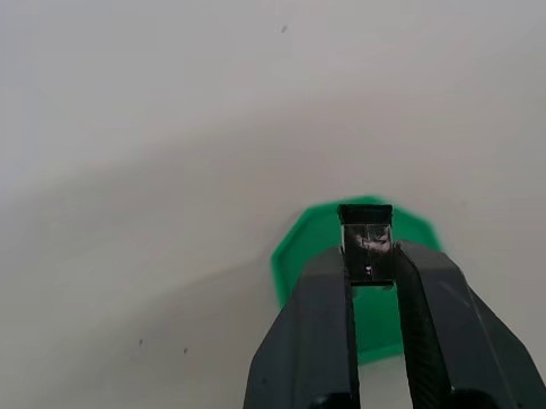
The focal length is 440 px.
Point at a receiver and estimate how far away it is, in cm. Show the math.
Pixel: (367, 243)
Endpoints: (342, 245), (393, 244)
Span in pixels = sqrt((393 - 342)^2 + (245 - 244)^2) = 51 px
Physical span: about 1.1 cm
Distance = focal length * physical span / span in pixels = 440 * 1.1 / 51 = 9.5 cm
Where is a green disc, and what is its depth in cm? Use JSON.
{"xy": [294, 249], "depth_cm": 12.0}
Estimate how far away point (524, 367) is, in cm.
6.3
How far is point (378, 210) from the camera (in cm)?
10.5
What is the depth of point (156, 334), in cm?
11.2
